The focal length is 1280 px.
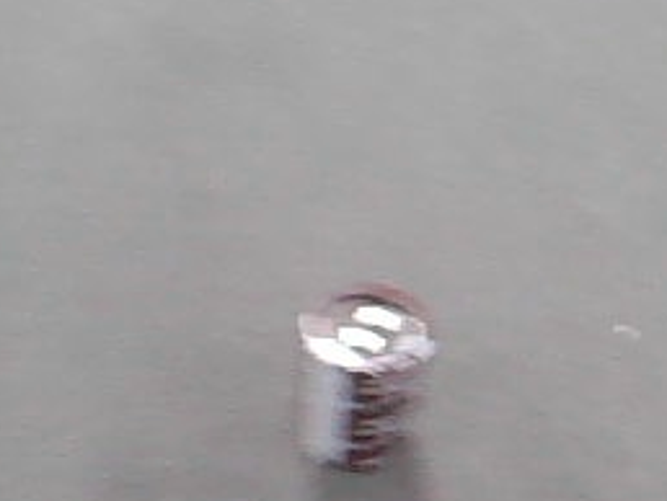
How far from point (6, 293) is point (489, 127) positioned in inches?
7.05

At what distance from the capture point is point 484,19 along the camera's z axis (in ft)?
1.670

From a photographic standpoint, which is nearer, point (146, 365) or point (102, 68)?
point (146, 365)

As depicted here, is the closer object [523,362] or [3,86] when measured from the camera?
[523,362]

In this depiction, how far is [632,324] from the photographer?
1.303 feet

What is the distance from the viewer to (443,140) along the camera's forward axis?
45.4cm

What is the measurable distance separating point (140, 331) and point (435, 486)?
0.322 ft

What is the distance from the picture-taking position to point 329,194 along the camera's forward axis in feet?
1.412

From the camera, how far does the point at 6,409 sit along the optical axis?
0.361 m

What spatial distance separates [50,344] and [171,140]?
0.322 ft

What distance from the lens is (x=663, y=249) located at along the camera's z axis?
1.384 feet

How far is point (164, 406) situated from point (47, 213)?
3.52 inches

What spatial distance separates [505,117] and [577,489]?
0.520 ft

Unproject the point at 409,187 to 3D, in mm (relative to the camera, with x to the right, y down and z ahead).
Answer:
(26, -22, 436)

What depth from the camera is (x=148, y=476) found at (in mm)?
348

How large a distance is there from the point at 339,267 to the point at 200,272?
0.044m

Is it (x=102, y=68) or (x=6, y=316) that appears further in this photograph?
(x=102, y=68)

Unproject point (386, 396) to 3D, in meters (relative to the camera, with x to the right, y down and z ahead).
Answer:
(0.014, 0.038, 0.343)

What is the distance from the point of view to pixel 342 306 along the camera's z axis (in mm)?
352

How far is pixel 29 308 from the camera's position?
0.388 meters

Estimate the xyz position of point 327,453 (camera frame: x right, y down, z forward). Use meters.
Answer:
(-0.002, 0.054, 0.353)

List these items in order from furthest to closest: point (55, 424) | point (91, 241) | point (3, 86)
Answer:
1. point (3, 86)
2. point (91, 241)
3. point (55, 424)

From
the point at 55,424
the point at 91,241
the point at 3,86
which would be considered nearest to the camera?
the point at 55,424
